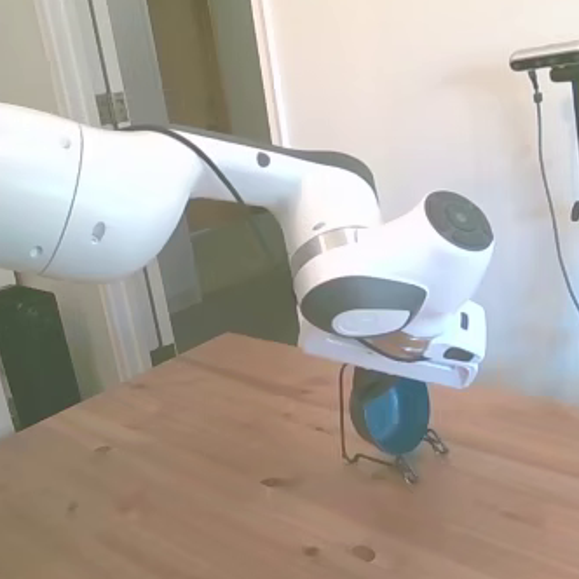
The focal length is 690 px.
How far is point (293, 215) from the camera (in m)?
0.62
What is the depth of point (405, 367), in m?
0.76
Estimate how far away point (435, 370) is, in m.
0.75
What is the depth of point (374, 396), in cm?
82.8
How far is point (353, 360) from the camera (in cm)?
75.9
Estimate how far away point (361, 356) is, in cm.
75.2
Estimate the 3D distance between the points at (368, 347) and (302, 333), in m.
0.07
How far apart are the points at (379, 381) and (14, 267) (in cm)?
45.9
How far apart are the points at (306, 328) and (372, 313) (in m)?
0.16
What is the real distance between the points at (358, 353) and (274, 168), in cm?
24.2
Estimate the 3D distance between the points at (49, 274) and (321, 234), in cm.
22.7
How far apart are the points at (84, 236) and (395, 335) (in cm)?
33.1
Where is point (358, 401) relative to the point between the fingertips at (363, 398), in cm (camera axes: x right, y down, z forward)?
-0.7, 0.1, -1.4
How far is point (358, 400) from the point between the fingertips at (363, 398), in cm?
1.9
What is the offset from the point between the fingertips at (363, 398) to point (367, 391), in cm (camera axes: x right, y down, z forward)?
0.2, -1.6, -3.6
